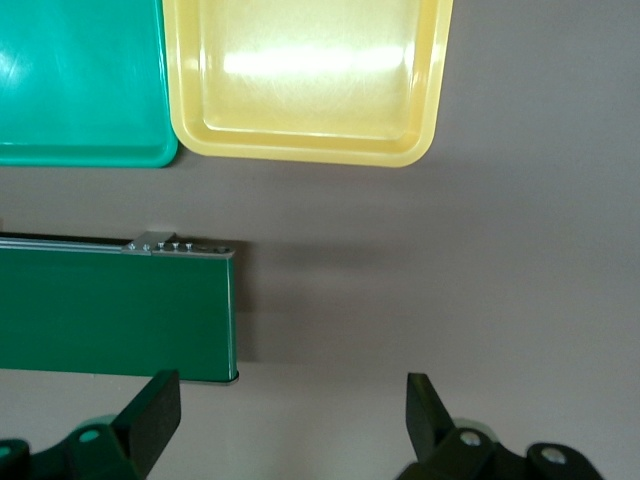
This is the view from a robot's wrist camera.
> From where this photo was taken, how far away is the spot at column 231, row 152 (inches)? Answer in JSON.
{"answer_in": 15.7}
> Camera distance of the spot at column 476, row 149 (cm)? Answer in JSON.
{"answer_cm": 41.3}
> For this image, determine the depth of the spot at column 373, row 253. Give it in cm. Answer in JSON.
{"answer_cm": 45.5}
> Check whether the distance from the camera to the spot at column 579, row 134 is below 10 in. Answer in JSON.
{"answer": false}
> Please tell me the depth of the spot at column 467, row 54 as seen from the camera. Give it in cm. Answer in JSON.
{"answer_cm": 38.4}
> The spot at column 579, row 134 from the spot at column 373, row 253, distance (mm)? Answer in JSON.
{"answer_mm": 252}
